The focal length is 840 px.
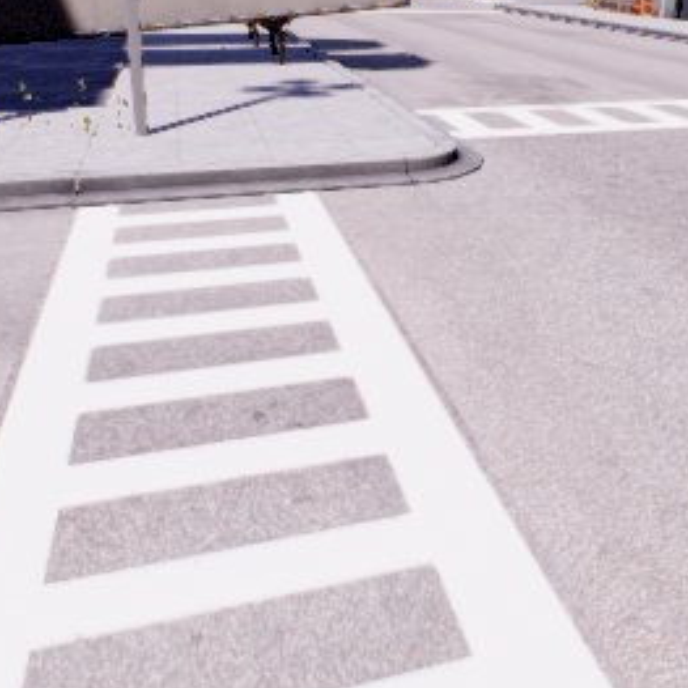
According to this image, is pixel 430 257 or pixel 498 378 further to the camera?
pixel 430 257

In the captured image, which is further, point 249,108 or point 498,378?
point 249,108

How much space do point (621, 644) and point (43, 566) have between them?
2.90 metres

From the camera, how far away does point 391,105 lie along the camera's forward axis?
15432mm

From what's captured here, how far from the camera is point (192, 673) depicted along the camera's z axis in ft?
13.6

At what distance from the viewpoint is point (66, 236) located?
965 centimetres

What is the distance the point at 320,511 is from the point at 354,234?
4.92 meters

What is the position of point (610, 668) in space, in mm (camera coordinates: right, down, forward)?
(1211, 1399, 3947)

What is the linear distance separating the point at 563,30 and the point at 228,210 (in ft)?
97.5

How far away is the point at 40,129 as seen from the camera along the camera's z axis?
45.0 ft

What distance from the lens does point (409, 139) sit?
12.8 metres

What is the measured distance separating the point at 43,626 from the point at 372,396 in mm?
2515

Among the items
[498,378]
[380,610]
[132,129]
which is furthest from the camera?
[132,129]

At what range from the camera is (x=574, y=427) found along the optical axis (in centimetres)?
568

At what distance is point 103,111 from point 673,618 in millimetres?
13641

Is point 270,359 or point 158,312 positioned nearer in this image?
point 270,359

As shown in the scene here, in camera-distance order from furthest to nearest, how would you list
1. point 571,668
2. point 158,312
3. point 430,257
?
point 430,257 → point 158,312 → point 571,668

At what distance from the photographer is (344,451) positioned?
18.4ft

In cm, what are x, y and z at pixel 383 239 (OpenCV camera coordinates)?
(46, -120, 929)

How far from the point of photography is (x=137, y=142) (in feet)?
42.0

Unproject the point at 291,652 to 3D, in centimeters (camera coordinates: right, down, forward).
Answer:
(-19, 133, 419)

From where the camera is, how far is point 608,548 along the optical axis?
4628mm

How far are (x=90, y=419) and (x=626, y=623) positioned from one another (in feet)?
12.1
